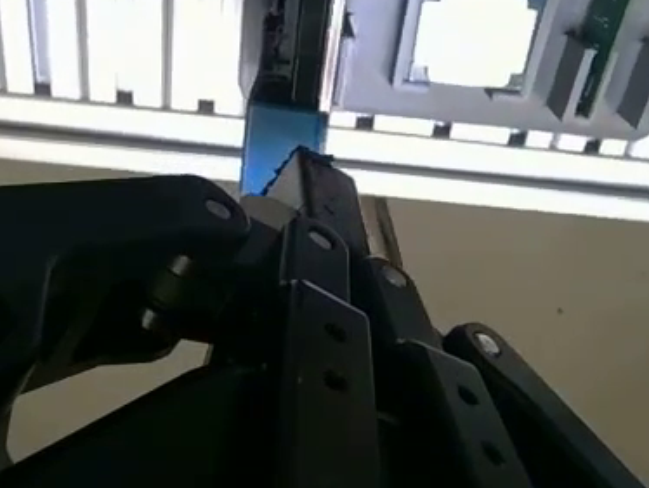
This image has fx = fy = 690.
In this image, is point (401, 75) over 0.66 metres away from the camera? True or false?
false
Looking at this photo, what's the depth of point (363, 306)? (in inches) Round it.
~4 inches
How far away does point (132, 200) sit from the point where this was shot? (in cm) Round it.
~10 centimetres
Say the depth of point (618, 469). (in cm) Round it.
~10 centimetres
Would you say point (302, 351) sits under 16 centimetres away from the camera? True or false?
true
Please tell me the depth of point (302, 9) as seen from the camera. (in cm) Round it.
~16 centimetres
